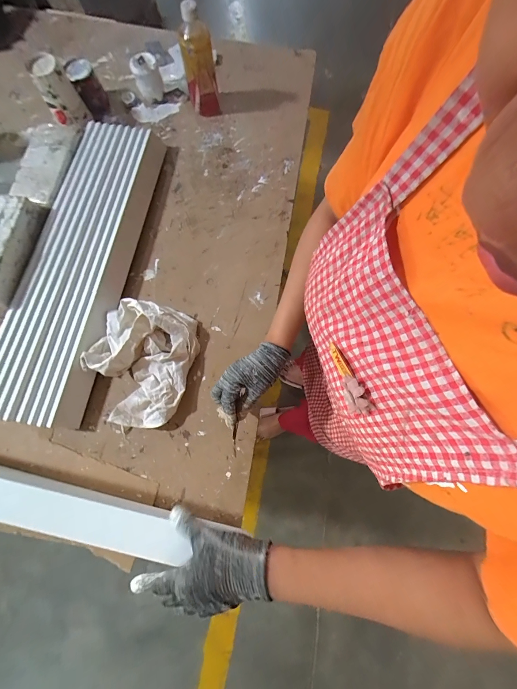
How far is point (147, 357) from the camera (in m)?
0.492
